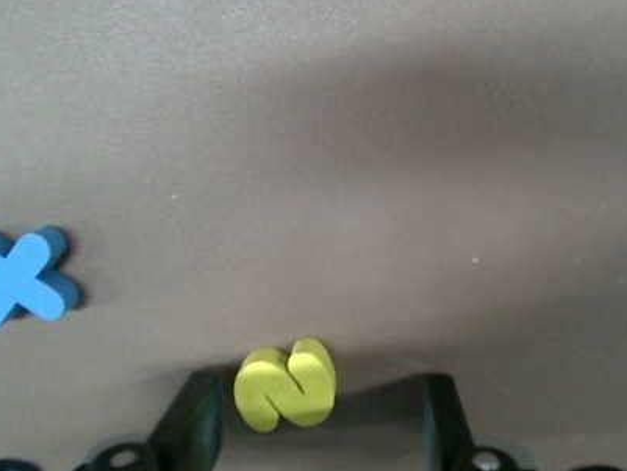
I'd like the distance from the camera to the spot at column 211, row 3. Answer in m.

about 0.134m

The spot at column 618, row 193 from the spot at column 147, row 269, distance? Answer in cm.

about 11.5cm

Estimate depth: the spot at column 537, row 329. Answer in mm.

about 147mm

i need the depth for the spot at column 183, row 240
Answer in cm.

about 15.2cm

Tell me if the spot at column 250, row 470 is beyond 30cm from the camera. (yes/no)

no

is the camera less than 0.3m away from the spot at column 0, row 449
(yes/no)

yes

